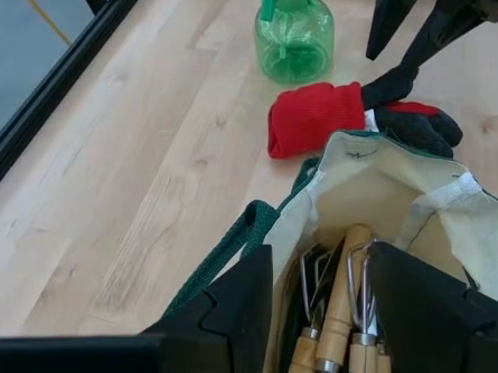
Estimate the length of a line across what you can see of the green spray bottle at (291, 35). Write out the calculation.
Physical size ≈ 8.4 cm
Endpoints: (254, 35), (334, 35)
Size in the image = 334 - 254 = 80 px
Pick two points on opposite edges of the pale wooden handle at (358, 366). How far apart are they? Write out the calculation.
Physical size ≈ 1.5 cm
Endpoints: (349, 366), (376, 367)
Size in the image = √((376 - 349)² + (367 - 366)²) = 27 px
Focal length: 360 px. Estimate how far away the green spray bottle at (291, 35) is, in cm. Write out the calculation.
Depth = focal length · physical size / size in the image = 360 · 8.4 / 80 = 37.8 cm
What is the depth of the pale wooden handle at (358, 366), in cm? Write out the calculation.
Depth = focal length · physical size / size in the image = 360 · 1.5 / 27 = 20.0 cm
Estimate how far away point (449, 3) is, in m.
0.262
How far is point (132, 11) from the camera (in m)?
0.501
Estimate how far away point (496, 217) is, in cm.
16.2
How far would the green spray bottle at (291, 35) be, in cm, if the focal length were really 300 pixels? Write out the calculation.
Depth = focal length · physical size / size in the image = 300 · 8.4 / 80 = 31.5 cm
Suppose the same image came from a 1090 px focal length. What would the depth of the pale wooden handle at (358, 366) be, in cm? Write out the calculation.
Depth = focal length · physical size / size in the image = 1090 · 1.5 / 27 = 60.6 cm
